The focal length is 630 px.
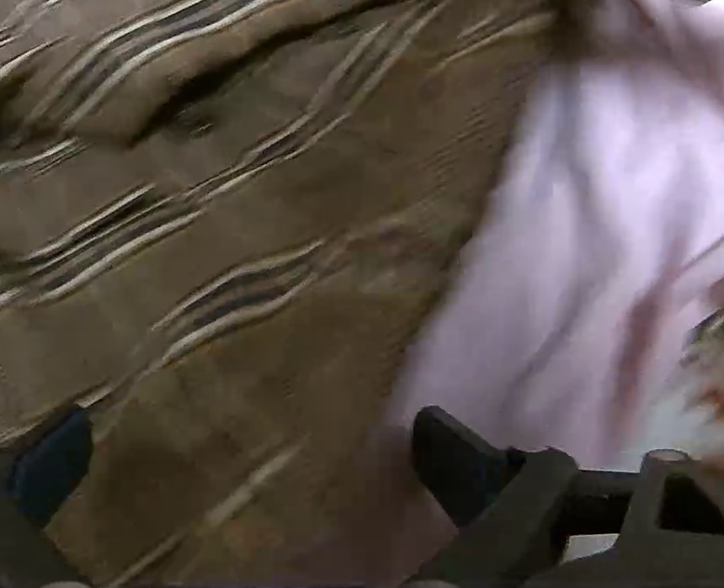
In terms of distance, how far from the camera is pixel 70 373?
0.191 meters

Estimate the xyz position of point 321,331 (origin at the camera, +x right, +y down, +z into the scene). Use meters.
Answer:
(-0.013, 0.012, 0.197)

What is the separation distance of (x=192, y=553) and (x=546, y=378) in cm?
11.2

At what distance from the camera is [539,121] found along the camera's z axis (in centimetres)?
23.7

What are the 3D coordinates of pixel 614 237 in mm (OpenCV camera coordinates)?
(88, -18, 207)

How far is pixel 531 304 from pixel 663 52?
157 mm

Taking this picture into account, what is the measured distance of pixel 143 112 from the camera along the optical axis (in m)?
0.259

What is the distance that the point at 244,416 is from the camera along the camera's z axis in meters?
0.180

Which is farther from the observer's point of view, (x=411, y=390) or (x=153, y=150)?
(x=153, y=150)

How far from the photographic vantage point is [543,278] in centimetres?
20.1

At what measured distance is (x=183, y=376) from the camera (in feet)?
0.622

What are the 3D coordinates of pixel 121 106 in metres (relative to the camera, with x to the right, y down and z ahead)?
(-0.104, -0.083, 0.256)

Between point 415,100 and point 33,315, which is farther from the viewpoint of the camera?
point 415,100

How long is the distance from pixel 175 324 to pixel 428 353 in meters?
0.083

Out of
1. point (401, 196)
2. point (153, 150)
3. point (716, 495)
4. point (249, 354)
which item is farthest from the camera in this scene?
point (153, 150)

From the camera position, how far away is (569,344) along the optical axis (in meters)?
0.188

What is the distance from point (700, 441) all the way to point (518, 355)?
0.227 feet

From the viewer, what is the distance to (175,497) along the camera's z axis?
0.545ft

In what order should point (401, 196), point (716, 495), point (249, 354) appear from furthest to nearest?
point (401, 196) → point (249, 354) → point (716, 495)

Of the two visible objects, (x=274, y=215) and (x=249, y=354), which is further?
(x=274, y=215)

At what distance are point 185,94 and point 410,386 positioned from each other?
174 mm

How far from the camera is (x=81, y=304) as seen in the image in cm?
20.9

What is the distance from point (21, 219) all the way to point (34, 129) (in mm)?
56
